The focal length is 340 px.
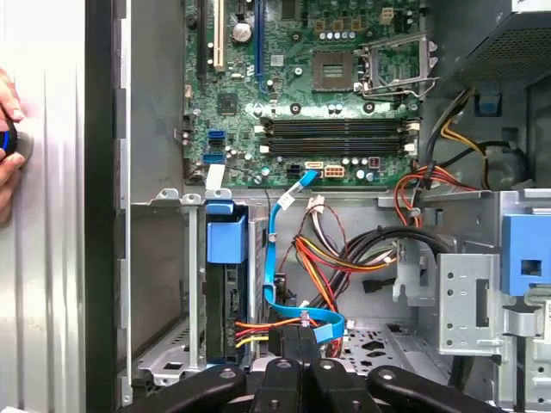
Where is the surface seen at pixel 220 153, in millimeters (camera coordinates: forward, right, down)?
(361, -58, -61)

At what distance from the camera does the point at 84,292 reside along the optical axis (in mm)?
213

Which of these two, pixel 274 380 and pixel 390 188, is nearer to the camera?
pixel 274 380

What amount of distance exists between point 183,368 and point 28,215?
31.0 centimetres

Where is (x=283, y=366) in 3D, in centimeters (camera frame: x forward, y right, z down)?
(11.0, 0.3, 5.0)

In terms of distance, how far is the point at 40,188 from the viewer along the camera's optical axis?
0.405 meters

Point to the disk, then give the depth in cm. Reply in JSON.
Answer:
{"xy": [232, 297], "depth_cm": 22.6}

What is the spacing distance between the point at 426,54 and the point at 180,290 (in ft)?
1.127

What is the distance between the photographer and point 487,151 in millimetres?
347

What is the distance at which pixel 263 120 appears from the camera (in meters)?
0.341

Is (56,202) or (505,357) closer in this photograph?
(505,357)

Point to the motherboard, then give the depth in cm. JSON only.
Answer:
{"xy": [318, 103], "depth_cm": 35.5}

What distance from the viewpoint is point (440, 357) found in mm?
285

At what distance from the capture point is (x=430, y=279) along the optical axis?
0.304 meters

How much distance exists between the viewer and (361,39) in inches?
13.74

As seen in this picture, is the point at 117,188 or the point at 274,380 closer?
the point at 274,380

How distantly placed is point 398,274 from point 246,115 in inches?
8.64

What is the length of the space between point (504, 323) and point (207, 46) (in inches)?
14.12

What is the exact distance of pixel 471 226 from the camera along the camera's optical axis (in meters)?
0.235
